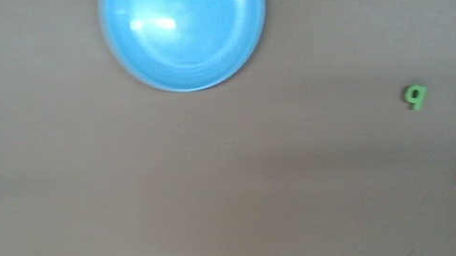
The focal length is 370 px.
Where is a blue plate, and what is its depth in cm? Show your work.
Location: (181, 2)
Endpoints: (99, 16), (263, 16)
Apparent size = 263 - 99 = 164 px
Physical size ≈ 20.5 cm
Depth = focal length · physical size / apparent size = 370 · 20.5 / 164 = 46.2 cm
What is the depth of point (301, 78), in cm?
49.8
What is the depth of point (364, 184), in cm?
54.2
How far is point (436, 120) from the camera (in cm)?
51.1
